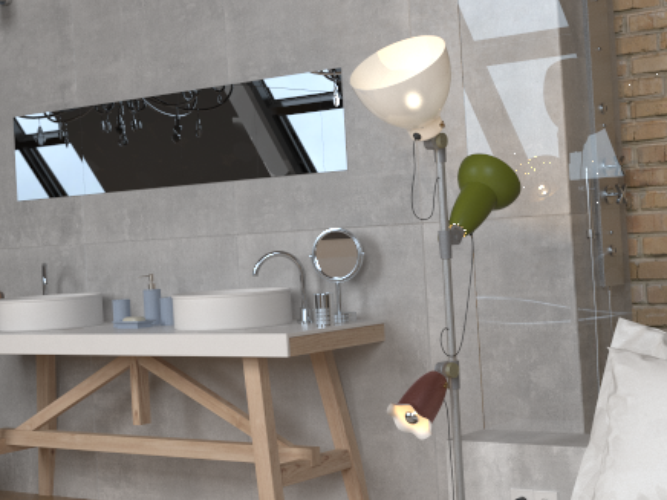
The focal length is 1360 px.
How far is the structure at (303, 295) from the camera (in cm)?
499.7
